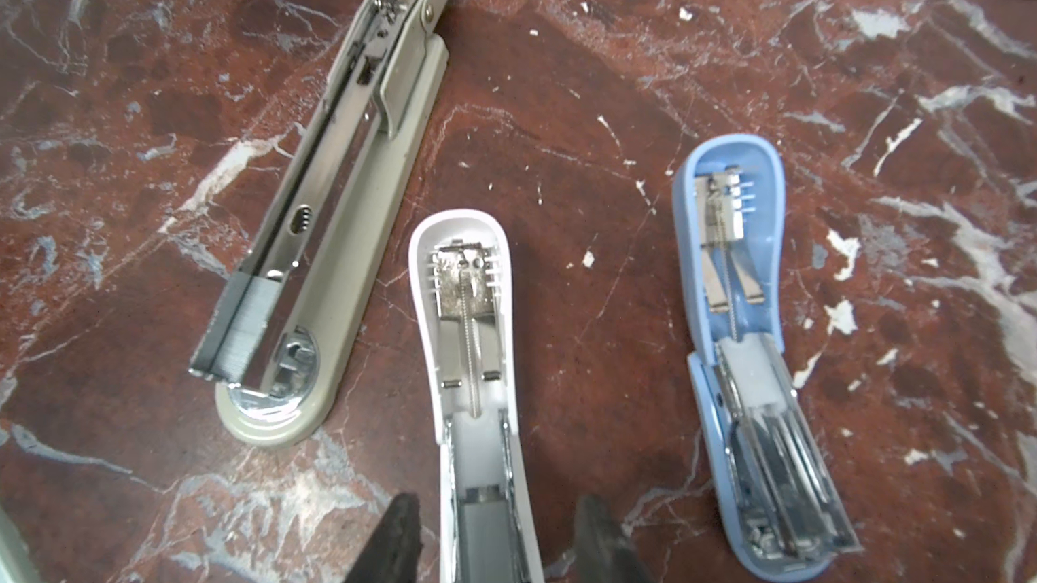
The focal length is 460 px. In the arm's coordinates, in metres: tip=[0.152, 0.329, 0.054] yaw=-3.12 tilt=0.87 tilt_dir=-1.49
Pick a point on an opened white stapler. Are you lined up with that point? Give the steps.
Opened white stapler: pixel (476, 336)
Spot straight below the gripper: (493, 503)
Error right in the picture ≈ -0.005 m
Error up in the picture ≈ 0.041 m
Picture right, in the arm's axes = (cos(yaw), sin(yaw)) = (cos(-3.12), sin(-3.12)) = (-1.000, -0.022)
Picture up, in the arm's axes = (-sin(yaw), cos(yaw)) = (0.022, -1.000)
Move = error right × picture right + error up × picture up = -0.005 × (-1.000, -0.022) + 0.041 × (0.022, -1.000) = (0.006, -0.041) m
Target = tip + move = (0.152, 0.329) + (0.006, -0.041) = (0.158, 0.288) m
Distance to move = √(0.006² + (-0.041)²) = 0.041 m
Lined up (within 0.02 m)? 0.041 ≥ 0.02, so no
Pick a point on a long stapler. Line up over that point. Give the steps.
Long stapler: pixel (335, 236)
Spot straight below the gripper: (493, 503)
Error right in the picture ≈ -0.050 m
Error up in the picture ≈ 0.072 m
Picture right, in the arm's axes = (cos(yaw), sin(yaw)) = (cos(-3.12), sin(-3.12)) = (-1.000, -0.022)
Picture up, in the arm's axes = (-sin(yaw), cos(yaw)) = (0.022, -1.000)
Move = error right × picture right + error up × picture up = -0.050 × (-1.000, -0.022) + 0.072 × (0.022, -1.000) = (0.052, -0.071) m
Target = tip + move = (0.152, 0.329) + (0.052, -0.071) = (0.204, 0.258) m
Distance to move = √(0.052² + (-0.071)²) = 0.088 m
Already lined up (within 0.02 m)? 0.088 ≥ 0.02, so no
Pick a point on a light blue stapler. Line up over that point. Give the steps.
Light blue stapler: pixel (753, 350)
Spot straight below the gripper: (493, 503)
Error right in the picture ≈ 0.075 m
Error up in the picture ≈ 0.036 m
Picture right, in the arm's axes = (cos(yaw), sin(yaw)) = (cos(-3.12), sin(-3.12)) = (-1.000, -0.022)
Picture up, in the arm's axes = (-sin(yaw), cos(yaw)) = (0.022, -1.000)
Move = error right × picture right + error up × picture up = 0.075 × (-1.000, -0.022) + 0.036 × (0.022, -1.000) = (-0.074, -0.038) m
Target = tip + move = (0.152, 0.329) + (-0.074, -0.038) = (0.078, 0.291) m
Distance to move = √((-0.074)² + (-0.038)²) = 0.083 m
Already lined up (within 0.02 m)? 0.083 ≥ 0.02, so no
